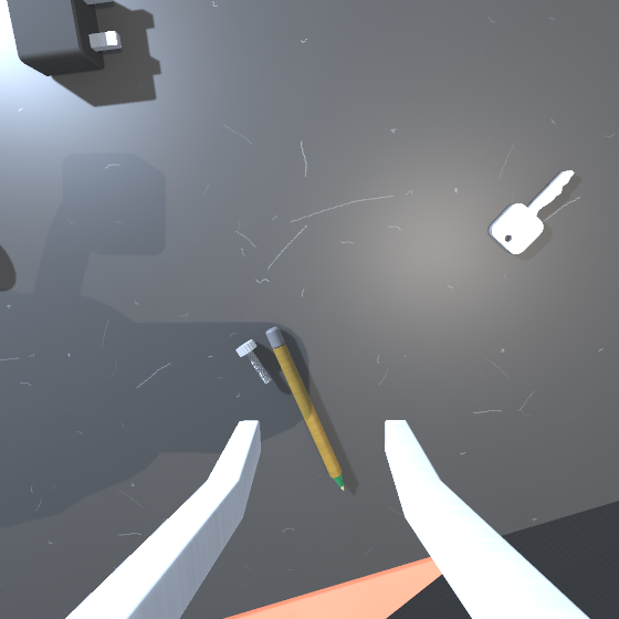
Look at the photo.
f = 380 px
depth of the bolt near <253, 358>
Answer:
230 millimetres
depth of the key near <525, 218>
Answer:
209 millimetres
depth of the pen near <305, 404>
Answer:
233 millimetres
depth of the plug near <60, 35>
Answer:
190 millimetres
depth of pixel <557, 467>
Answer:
239 millimetres
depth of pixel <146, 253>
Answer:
230 millimetres
